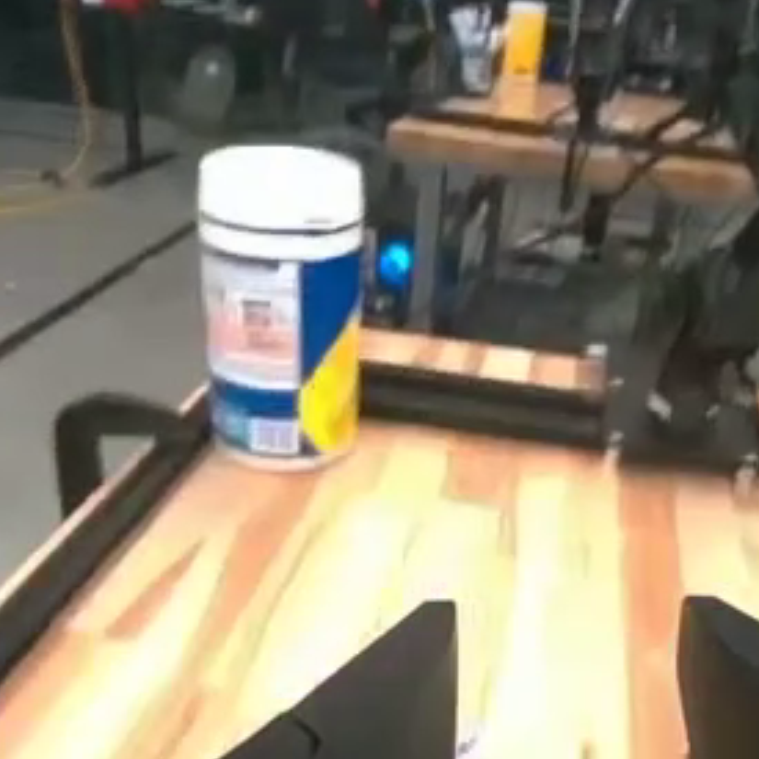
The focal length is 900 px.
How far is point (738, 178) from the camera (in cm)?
178.5
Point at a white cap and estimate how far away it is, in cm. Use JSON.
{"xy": [274, 189], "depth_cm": 57.1}
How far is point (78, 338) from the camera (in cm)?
280.0
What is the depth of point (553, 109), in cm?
215.0
